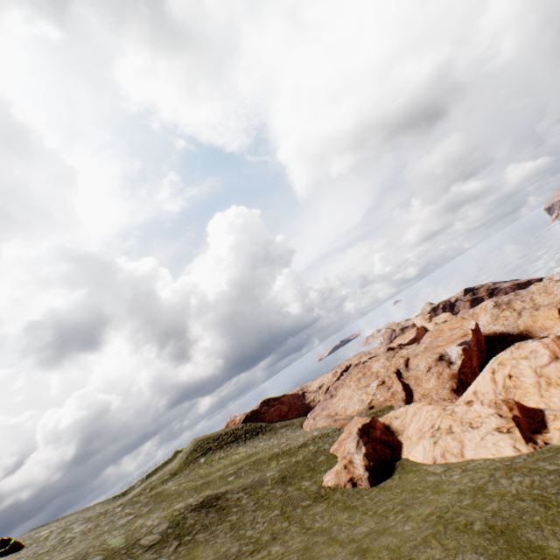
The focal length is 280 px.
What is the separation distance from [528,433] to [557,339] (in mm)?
11567

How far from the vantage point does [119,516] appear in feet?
98.0

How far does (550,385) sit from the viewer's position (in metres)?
22.7

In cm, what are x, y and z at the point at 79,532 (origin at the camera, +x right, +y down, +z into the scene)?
(-2000, 2515, 2789)

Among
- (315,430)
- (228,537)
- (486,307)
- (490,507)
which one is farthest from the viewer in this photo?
(486,307)

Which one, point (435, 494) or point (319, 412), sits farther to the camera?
point (319, 412)

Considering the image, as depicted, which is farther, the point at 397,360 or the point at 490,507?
the point at 397,360

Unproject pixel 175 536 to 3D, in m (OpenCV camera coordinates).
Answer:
(-7.34, 18.03, 19.66)

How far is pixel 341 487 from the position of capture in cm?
2252

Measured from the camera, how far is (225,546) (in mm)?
17562

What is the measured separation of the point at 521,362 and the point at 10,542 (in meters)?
51.6

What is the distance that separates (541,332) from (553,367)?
3701cm

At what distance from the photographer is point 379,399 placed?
150 ft

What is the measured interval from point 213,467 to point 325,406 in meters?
24.2

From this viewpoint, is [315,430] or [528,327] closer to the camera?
[315,430]

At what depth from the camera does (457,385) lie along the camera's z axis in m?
37.8

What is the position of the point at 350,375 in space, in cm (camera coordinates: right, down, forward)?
(1799, 2447, 7150)

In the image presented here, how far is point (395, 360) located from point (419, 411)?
27088 mm

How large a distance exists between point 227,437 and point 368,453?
38875mm

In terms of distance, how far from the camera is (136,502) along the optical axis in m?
32.9

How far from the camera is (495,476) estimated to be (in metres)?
15.4

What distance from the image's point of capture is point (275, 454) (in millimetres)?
36906

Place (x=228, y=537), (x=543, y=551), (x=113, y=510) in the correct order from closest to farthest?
(x=543, y=551), (x=228, y=537), (x=113, y=510)
